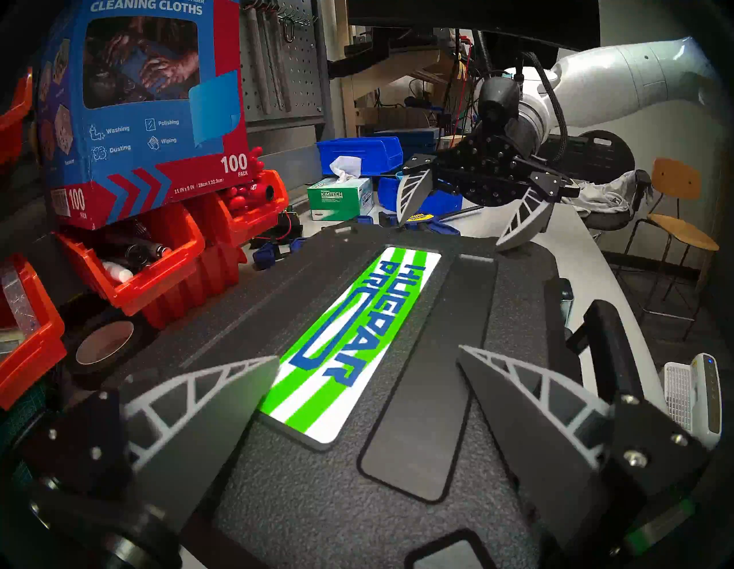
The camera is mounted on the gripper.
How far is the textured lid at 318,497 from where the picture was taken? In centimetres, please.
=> 7.3 cm, roughly.
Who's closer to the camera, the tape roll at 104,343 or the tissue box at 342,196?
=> The tape roll, by the look of it.
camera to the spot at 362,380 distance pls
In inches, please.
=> It's roughly 4.3 in from the lens.
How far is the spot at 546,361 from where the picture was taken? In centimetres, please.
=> The spot at 546,361 sits about 10.9 cm away.
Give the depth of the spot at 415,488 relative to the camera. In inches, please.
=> Close to 2.9 in.
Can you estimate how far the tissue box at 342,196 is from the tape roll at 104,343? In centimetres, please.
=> Roughly 48.2 cm in a straight line.
